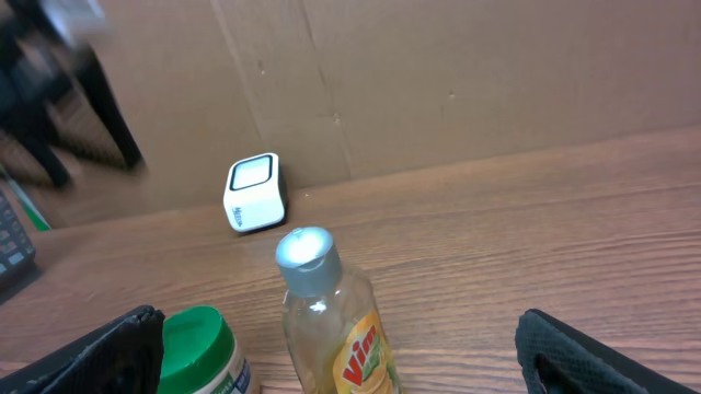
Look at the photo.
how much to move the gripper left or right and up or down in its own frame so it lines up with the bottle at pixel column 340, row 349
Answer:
left: 4 mm, down: 82 mm
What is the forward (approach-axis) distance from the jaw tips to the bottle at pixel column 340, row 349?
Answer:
65 mm
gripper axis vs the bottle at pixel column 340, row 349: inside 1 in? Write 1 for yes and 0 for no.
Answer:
0
